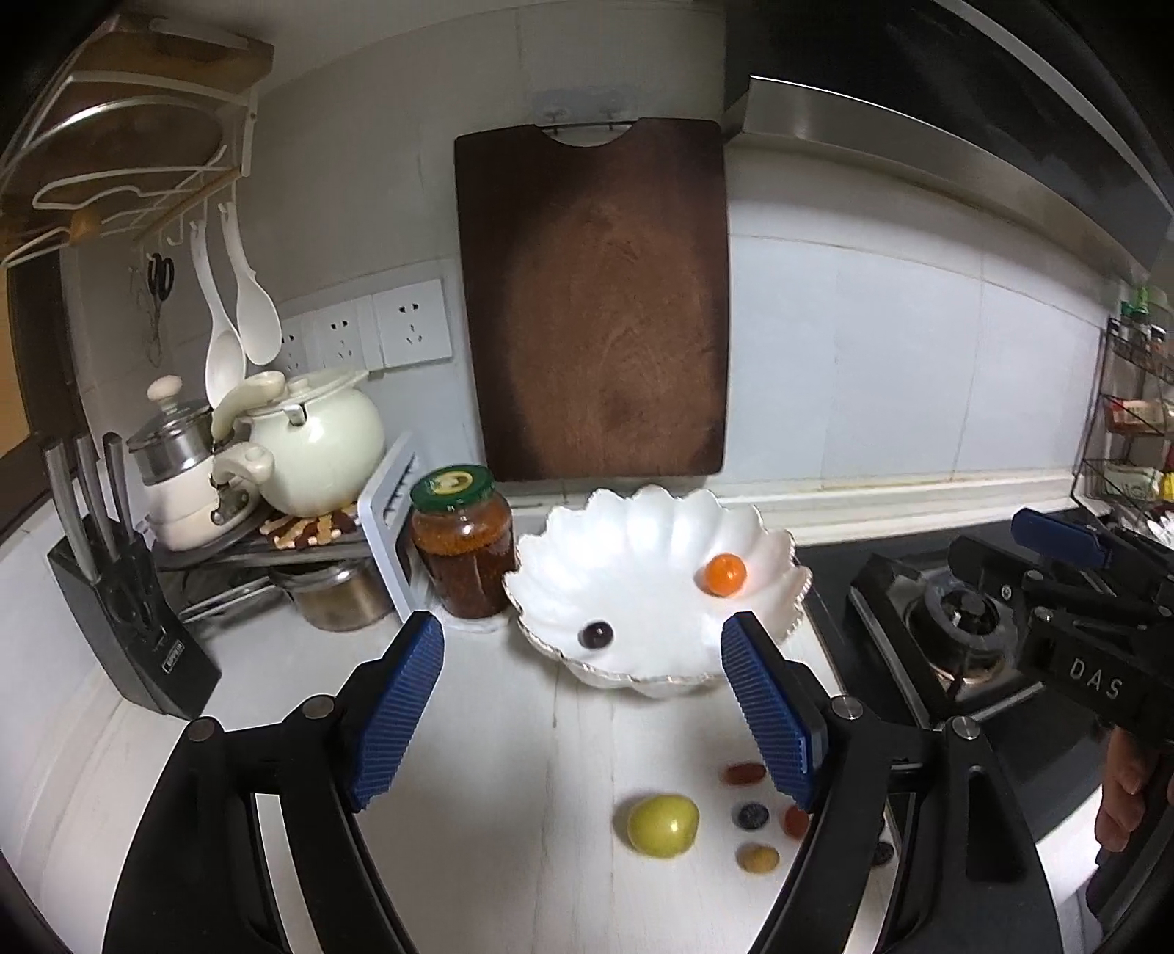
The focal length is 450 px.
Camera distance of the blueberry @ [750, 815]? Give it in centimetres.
23.9
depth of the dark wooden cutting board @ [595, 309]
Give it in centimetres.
41.7
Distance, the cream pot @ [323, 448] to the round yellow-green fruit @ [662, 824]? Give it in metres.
0.412
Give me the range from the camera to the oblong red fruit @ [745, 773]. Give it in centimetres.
27.4
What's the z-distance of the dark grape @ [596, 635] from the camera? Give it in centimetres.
39.1
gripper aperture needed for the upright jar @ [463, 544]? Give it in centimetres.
9.5
